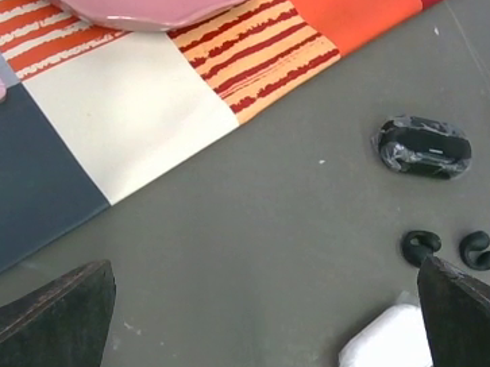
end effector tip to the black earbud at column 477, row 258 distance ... 251 millimeters
